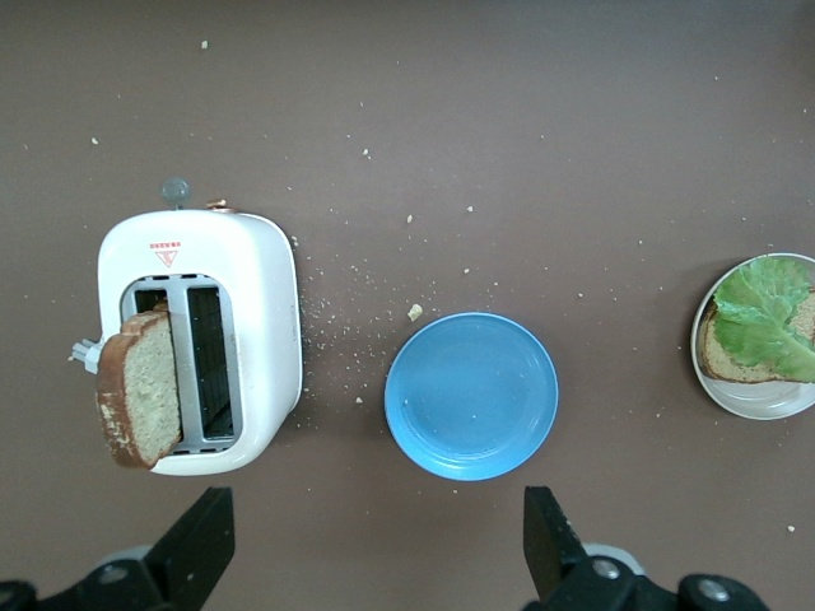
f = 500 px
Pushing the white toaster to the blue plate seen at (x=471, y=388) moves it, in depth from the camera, farther
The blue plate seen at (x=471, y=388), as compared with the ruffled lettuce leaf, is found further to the left in the image.
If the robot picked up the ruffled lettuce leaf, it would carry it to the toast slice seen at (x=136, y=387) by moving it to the left in the frame.
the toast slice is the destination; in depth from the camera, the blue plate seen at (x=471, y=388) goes closer
